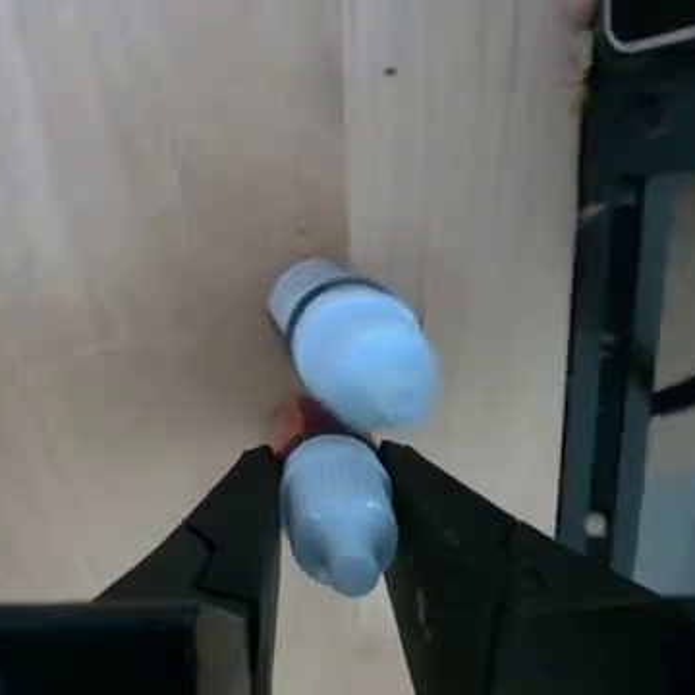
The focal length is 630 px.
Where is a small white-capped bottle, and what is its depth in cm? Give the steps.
Pixel: (360, 346)
Endpoints: (299, 374), (412, 315)
Apparent size = √((412 - 299)² + (374 - 315)²) = 127 px
Physical size ≈ 1.6 cm
Depth = focal length · physical size / apparent size = 630 · 1.6 / 127 = 7.9 cm
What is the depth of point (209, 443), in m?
0.12
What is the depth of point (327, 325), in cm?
8.1
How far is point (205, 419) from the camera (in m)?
0.12
